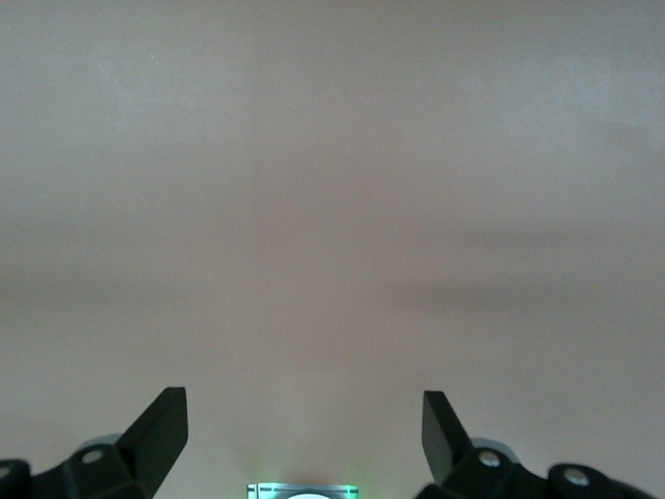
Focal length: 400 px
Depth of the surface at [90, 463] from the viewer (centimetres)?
Maybe 10.1 centimetres.
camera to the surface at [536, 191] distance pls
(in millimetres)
Close to 567 millimetres.
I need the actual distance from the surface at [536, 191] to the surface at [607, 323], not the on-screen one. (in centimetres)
Roughly 24.7 centimetres in a straight line.
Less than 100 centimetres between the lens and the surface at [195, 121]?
yes
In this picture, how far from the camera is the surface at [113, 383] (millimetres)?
649 millimetres from the camera.
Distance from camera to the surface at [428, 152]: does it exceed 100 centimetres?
no
